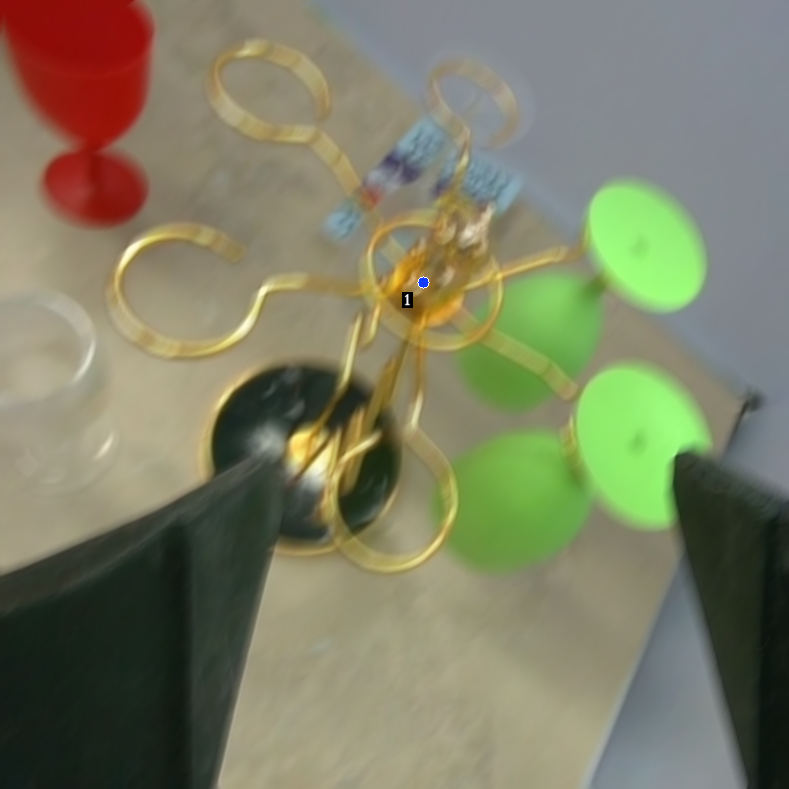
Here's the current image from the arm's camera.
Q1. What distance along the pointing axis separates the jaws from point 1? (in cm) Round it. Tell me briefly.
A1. The along-axis distance from the fingertips to point 1 works out to 13 centimetres.

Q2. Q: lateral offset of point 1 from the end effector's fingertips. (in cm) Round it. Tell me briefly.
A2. Measured sideways from the fingers, the position of point 1 is 2 centimetres left.

